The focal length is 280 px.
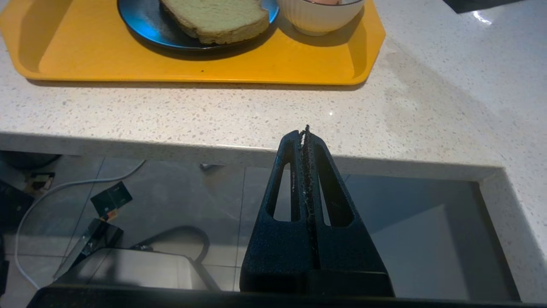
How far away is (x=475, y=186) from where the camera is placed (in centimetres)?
34.5

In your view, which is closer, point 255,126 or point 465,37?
point 255,126

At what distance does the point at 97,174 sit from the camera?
1151 millimetres

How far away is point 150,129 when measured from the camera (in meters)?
0.28

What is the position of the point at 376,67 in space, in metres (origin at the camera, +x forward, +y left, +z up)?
(0.344, -0.131, 0.109)

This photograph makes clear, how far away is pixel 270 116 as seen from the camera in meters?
0.29

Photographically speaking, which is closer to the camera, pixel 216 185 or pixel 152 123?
pixel 152 123

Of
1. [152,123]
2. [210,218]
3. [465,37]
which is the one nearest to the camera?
[152,123]

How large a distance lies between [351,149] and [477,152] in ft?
0.46

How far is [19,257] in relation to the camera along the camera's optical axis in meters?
0.97

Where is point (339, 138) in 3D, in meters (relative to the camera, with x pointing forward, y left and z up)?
(0.287, -0.070, 0.017)

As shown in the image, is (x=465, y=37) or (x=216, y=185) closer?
(x=465, y=37)

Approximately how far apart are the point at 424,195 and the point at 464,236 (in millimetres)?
106

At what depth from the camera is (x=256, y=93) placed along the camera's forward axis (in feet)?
1.01

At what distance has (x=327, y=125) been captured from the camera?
0.966ft

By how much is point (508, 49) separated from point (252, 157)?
402 millimetres

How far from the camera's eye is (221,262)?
1.01m

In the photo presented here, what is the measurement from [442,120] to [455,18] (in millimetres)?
218

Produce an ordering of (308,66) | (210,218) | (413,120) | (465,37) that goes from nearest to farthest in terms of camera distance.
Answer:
(413,120) → (308,66) → (465,37) → (210,218)

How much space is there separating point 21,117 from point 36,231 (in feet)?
3.38

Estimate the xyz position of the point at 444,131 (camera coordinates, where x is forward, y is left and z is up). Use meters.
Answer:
(0.302, -0.190, 0.025)

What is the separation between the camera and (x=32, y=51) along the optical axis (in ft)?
0.99

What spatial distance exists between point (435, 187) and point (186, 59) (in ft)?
1.33
